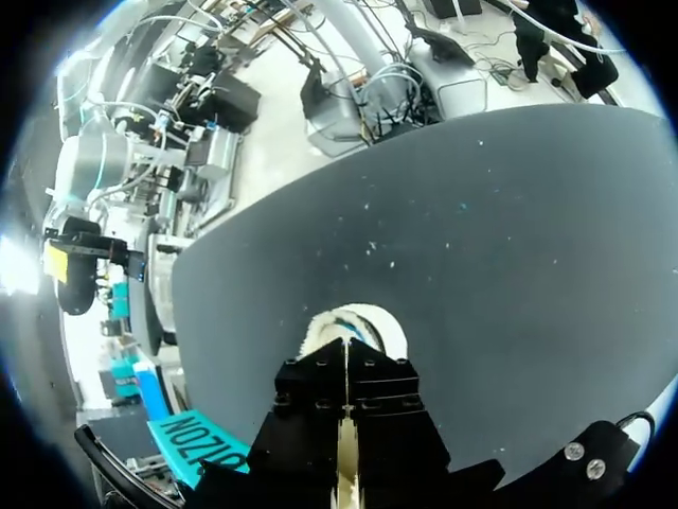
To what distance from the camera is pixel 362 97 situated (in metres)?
0.69

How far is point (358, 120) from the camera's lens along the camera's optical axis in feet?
2.63

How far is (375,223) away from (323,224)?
57 millimetres

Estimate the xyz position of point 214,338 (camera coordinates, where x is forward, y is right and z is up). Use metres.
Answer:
(0.326, -0.228, -0.136)

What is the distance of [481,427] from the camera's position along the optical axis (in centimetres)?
13.0

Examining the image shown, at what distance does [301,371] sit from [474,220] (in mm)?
161

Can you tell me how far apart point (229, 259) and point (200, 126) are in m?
2.10

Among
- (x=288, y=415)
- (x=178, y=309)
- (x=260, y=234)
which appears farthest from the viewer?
(x=178, y=309)

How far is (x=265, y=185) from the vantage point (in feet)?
4.60

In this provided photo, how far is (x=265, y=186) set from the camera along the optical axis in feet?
4.60

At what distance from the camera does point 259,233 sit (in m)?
0.28

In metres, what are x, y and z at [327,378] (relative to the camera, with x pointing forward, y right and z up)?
(0.076, -0.007, -0.044)

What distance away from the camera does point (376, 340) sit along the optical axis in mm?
137

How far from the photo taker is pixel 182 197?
5.576 feet

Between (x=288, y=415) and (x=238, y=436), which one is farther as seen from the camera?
(x=238, y=436)

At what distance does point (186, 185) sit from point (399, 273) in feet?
7.25

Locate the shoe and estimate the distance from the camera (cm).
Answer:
(366,319), 14.6 cm

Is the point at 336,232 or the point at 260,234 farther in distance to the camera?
the point at 260,234
